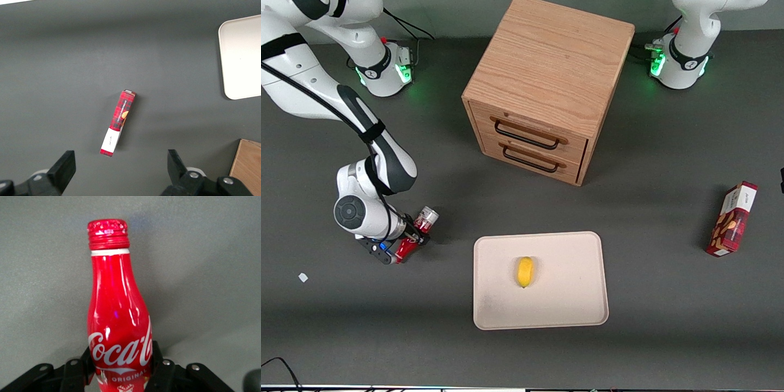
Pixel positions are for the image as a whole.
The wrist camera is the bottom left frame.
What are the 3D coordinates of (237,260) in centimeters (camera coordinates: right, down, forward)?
(9.6, -3.1, 14.2)

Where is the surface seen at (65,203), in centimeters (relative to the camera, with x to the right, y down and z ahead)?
(-5.4, -7.3, 12.6)

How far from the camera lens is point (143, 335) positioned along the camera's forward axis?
0.102 meters

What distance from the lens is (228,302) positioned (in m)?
0.153

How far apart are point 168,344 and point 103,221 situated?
0.131 meters

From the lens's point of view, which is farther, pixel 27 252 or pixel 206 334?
pixel 206 334

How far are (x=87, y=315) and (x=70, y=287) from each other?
0.031m

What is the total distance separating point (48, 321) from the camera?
15.2 centimetres

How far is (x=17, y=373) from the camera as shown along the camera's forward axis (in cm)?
16.7

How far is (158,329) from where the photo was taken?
0.518 feet

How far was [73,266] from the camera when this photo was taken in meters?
0.139

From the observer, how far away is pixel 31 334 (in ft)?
0.509

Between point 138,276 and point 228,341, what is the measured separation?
0.118 meters

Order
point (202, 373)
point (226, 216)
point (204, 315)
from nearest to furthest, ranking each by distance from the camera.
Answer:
point (202, 373) → point (226, 216) → point (204, 315)

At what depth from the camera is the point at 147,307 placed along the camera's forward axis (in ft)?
0.495

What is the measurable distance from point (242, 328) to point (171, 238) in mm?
118

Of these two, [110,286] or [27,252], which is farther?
[27,252]
